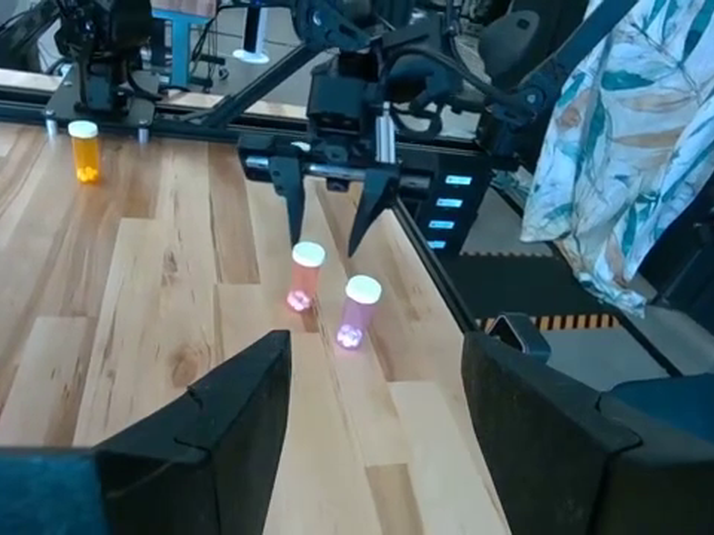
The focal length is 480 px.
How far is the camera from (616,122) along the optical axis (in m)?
2.209

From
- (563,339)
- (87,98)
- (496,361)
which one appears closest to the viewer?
(496,361)

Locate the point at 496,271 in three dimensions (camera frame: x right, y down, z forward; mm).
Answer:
(593, 16, 2082)

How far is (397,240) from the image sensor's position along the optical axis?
565 millimetres

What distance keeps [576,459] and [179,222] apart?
48.8 cm

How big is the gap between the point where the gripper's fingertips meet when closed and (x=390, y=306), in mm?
358

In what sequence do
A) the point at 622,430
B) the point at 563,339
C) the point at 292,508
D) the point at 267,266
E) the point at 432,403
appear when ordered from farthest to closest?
the point at 563,339
the point at 267,266
the point at 432,403
the point at 292,508
the point at 622,430

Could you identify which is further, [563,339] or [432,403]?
[563,339]

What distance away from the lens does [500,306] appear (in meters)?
1.888

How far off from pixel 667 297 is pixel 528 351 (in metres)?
2.190

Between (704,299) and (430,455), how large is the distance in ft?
7.372

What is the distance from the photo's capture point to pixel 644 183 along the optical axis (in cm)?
211.6

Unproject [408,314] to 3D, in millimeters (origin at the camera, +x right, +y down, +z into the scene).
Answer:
(49, 45, 464)

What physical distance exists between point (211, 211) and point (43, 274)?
18.0 cm

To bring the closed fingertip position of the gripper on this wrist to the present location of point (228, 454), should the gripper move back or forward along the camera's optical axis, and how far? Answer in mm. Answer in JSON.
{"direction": "back", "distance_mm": 50}

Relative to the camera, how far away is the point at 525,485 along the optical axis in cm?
8.0

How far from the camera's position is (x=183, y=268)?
443mm

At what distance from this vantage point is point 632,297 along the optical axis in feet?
6.929

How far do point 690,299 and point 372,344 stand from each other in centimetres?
223.1

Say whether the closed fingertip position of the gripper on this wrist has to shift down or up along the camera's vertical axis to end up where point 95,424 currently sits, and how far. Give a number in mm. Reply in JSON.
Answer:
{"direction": "down", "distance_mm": 82}

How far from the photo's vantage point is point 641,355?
186.0cm

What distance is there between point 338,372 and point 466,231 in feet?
1.756

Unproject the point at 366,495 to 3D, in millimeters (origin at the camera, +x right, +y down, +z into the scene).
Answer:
(6, 149, 312)

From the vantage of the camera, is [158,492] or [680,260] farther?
[680,260]

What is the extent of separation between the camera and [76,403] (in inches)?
12.34

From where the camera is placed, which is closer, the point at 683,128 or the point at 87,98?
the point at 87,98

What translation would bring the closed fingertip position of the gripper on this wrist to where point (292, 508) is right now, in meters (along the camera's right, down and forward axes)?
(-0.047, 0.130, 0.184)
